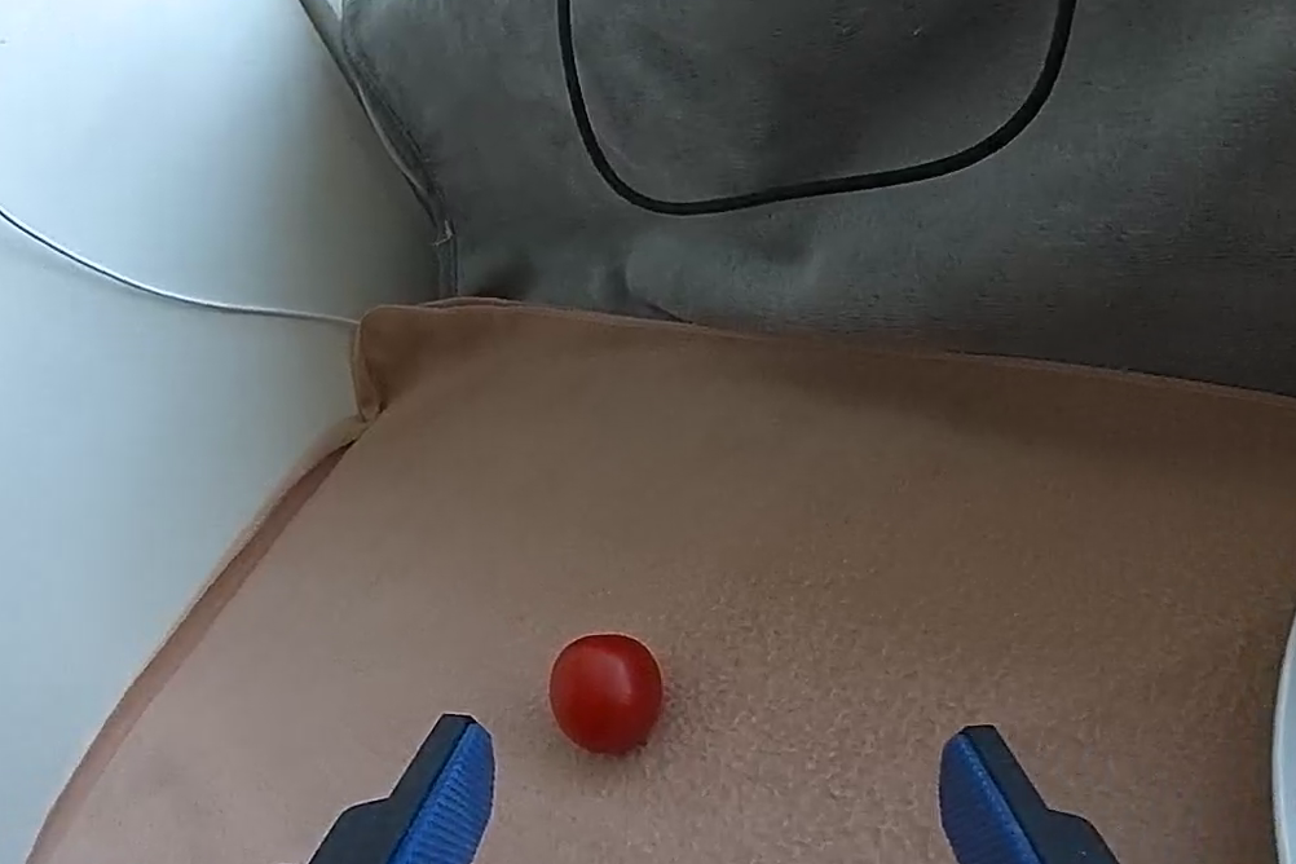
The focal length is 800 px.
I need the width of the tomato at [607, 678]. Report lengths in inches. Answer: 1.2
